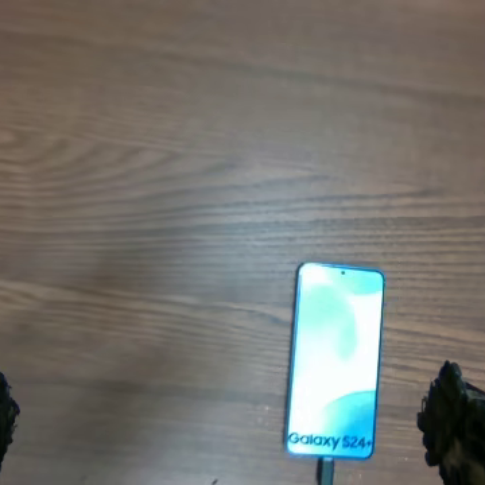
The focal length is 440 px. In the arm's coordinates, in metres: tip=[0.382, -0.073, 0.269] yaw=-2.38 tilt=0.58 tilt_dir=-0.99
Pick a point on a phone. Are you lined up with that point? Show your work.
Phone: pixel (340, 290)
Going straight down, the gripper lands at: (185, 321)
Offset right in the image ≈ 0.129 m
Offset up in the image ≈ 0.026 m
Image right, in the arm's axes = (cos(yaw), sin(yaw)) = (cos(-2.38), sin(-2.38)) = (-0.724, -0.690)
Image up, in the arm's axes = (-sin(yaw), cos(yaw)) = (0.690, -0.724)
Move = offset right × image right + offset up × image up = 0.129 × (-0.724, -0.690) + 0.026 × (0.690, -0.724) = (-0.075, -0.108) m
New position = tip + move = (0.382, -0.073) + (-0.075, -0.108) = (0.307, -0.181) m
Distance to move = √((-0.075)² + (-0.108)²) = 0.131 m
Lined up (within 0.02 m)? 0.131 ≥ 0.02, so no
